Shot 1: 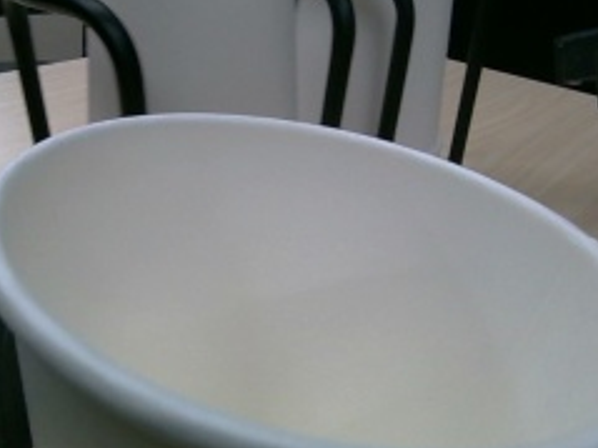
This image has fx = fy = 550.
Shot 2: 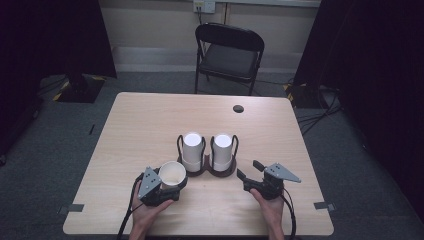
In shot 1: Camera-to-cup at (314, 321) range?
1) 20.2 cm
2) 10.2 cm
2)
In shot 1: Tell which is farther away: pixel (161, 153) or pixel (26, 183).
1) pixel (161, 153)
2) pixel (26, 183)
1)
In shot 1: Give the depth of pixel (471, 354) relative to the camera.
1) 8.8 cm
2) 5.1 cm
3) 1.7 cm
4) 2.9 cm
1)
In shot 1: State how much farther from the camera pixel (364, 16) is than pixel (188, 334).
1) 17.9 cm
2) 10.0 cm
2)
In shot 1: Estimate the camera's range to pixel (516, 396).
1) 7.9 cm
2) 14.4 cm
1)
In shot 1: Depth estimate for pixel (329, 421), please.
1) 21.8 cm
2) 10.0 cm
2)
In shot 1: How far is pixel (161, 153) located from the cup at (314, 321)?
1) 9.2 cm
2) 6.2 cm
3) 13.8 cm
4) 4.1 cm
4)
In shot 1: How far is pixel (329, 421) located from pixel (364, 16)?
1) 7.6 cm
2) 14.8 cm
2)
